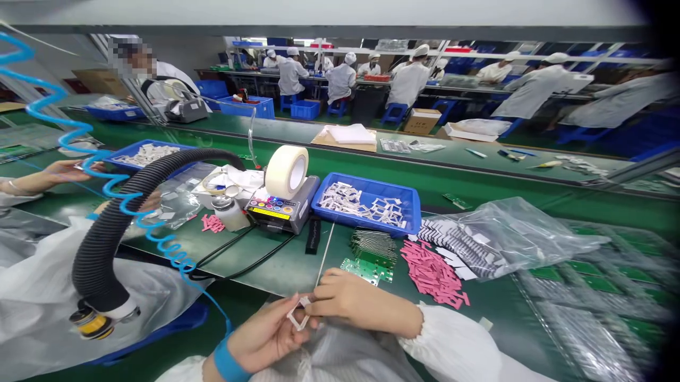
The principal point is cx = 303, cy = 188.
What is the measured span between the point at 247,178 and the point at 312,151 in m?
0.371

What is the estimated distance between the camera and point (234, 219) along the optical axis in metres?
0.375

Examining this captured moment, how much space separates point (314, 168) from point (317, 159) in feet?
0.162

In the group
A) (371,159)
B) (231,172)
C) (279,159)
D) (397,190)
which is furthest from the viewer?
(371,159)

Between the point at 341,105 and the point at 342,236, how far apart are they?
3.768m

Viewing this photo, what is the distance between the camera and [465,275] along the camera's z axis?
34.3cm

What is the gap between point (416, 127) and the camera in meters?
2.774

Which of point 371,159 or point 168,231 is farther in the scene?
point 371,159

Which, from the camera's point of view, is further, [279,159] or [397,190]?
[397,190]

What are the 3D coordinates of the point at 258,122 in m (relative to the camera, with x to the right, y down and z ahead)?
(-0.294, -0.578, 1.093)

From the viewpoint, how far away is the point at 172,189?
50.6 centimetres

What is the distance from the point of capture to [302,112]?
3.056 meters

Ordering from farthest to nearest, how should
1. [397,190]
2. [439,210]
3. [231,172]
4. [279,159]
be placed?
[439,210] > [397,190] > [231,172] > [279,159]

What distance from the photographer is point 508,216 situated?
1.292ft

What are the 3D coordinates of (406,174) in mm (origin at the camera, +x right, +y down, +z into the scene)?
(443, -80, 710)

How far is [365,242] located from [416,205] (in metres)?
0.182

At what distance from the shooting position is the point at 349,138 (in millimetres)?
840

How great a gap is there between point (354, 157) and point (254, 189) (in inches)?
18.70

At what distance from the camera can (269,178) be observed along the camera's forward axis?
265mm

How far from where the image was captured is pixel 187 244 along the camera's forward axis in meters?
0.401

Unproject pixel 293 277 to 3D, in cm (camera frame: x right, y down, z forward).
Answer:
(-2.1, 24.4, 33.9)

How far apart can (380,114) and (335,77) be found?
123.5cm

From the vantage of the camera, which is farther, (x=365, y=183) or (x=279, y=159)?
(x=365, y=183)
